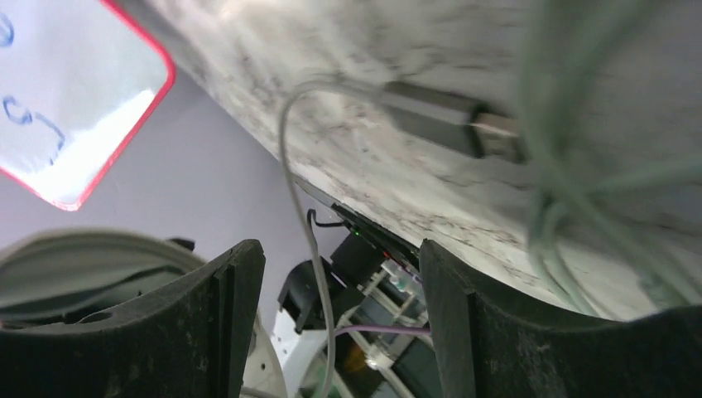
Which has the lower depth value, point (120, 55) or point (513, 170)?
Point (513, 170)
Which has the lower depth value, point (144, 149) or point (359, 274)?
Point (359, 274)
Which has the lower depth value, point (460, 246) or point (286, 257)?
Point (460, 246)
Estimate how far from the lens point (613, 180) is.
8 cm
Q: distance between point (613, 180) and point (286, 257)?
74 cm
